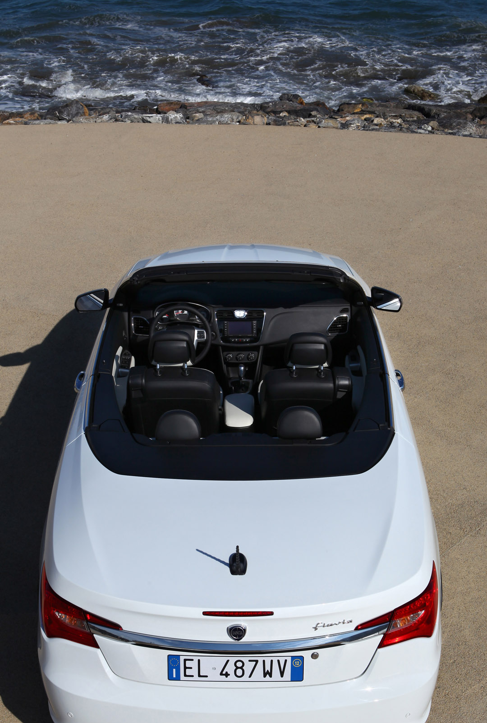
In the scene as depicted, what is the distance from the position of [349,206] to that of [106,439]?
6.31m

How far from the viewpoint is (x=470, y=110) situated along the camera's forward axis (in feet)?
50.9

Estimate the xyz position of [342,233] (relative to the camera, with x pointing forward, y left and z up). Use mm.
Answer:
(7958, -1116, 1434)

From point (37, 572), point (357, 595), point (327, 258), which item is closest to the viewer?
point (357, 595)

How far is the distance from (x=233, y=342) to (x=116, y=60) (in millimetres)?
19207

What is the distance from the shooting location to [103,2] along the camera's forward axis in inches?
1067

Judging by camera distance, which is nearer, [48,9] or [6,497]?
[6,497]

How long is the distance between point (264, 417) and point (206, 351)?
0.78 m

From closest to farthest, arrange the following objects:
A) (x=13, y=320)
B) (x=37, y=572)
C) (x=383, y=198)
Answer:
1. (x=37, y=572)
2. (x=13, y=320)
3. (x=383, y=198)

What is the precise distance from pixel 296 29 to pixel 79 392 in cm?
2333

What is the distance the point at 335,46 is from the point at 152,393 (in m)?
21.2

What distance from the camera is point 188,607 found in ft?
7.47

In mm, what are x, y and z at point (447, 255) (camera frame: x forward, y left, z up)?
(7488, -2156, 1120)

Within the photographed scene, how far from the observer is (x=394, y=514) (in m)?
2.64

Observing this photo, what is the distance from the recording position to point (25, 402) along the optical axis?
5.22 m

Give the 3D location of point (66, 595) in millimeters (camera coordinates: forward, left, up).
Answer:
(2369, 603, -796)

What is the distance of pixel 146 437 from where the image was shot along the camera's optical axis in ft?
11.0

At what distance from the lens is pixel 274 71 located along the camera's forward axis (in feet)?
64.6

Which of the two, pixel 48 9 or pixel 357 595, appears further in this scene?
pixel 48 9

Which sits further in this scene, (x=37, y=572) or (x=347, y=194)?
(x=347, y=194)

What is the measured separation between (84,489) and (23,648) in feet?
3.78

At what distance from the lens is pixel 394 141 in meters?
10.7

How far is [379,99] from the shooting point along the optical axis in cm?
1719
